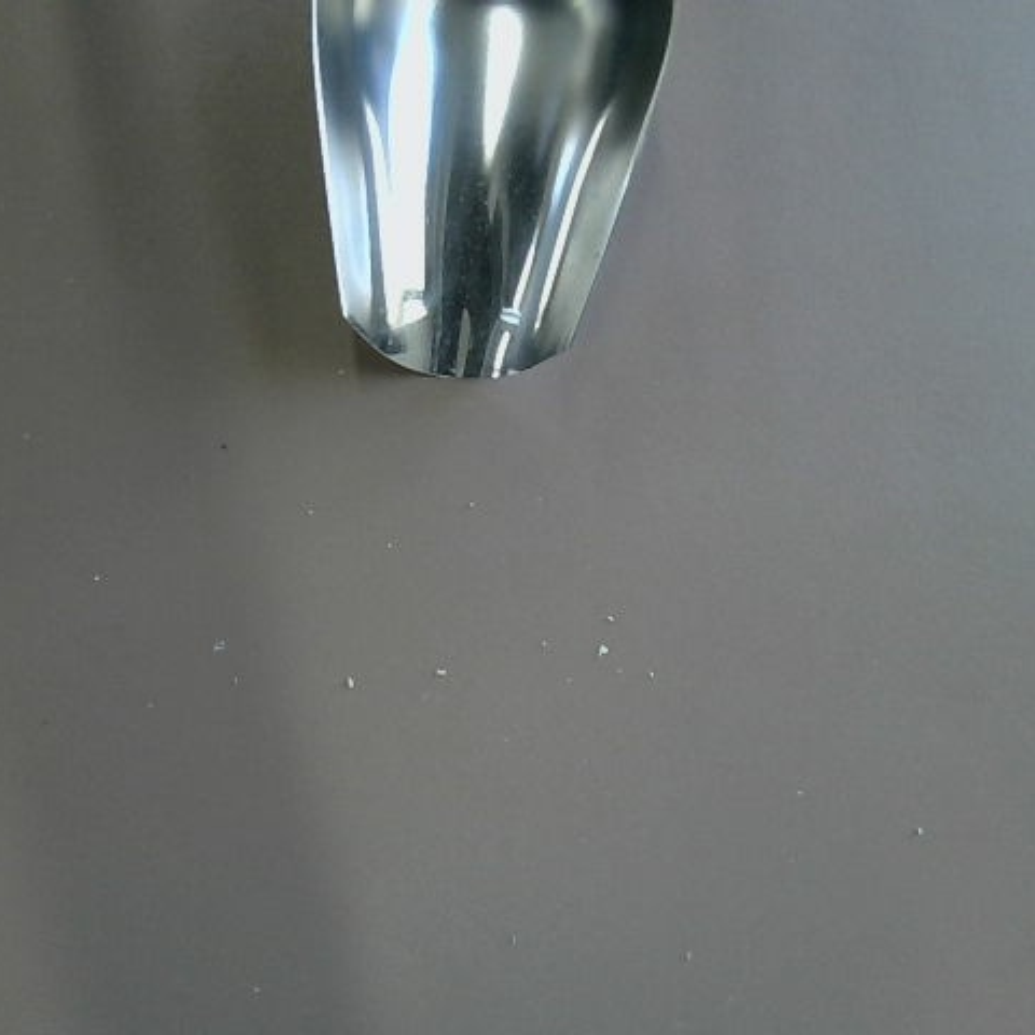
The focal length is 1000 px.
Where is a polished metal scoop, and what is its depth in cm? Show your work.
Location: (492, 175)
Opposite edges: (324, 189), (626, 189)
Span in pixels = 626 − 324 = 302 px
True span ≈ 8.5 cm
Depth = focal length × true span ÷ span in pixels = 1000 × 8.5 ÷ 302 = 28.1 cm
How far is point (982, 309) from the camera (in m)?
0.318
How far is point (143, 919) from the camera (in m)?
0.322
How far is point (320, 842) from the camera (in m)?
0.323
